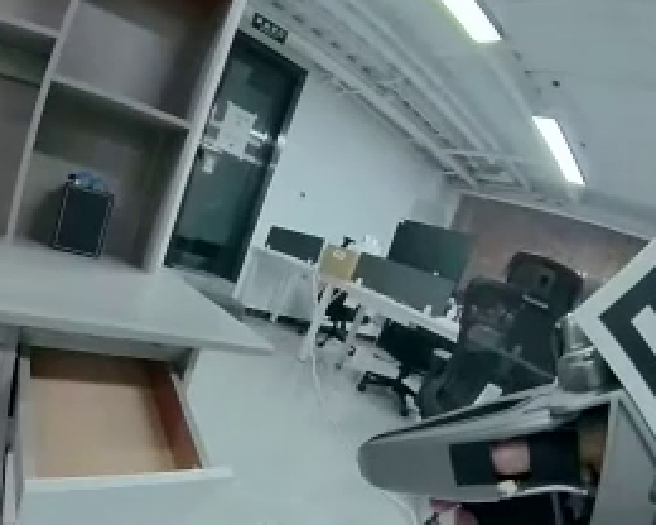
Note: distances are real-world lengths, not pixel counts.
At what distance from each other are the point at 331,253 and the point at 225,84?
1909 millimetres

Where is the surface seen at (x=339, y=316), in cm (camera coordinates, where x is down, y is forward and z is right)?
(53.9, 389.1, 12.3)

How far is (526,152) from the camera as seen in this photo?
4359 millimetres

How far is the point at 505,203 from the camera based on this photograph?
211.20 inches

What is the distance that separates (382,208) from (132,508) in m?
4.767

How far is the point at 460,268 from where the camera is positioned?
2.484 metres

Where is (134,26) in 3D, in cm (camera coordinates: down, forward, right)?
(-46.7, 63.1, -32.9)

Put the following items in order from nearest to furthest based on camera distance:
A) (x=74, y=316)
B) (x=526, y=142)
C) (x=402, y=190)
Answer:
(x=74, y=316) < (x=526, y=142) < (x=402, y=190)

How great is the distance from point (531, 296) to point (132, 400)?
55.08 inches

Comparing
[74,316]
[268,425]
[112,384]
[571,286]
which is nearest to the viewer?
[74,316]

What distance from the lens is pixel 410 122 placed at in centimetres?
447.7

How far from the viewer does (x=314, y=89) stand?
155.75 inches

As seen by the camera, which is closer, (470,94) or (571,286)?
(571,286)

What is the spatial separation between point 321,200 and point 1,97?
383.1cm

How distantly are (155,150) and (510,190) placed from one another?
17.932ft

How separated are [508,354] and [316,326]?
1.764 metres

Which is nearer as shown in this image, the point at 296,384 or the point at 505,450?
the point at 505,450

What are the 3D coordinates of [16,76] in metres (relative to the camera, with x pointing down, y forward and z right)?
(-0.353, 0.502, -0.495)

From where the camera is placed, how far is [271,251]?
3597mm

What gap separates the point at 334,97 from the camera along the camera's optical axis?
13.502 ft

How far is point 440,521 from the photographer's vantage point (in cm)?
139.1

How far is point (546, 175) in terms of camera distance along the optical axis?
464.6 centimetres

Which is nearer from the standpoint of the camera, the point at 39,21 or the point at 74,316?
the point at 74,316
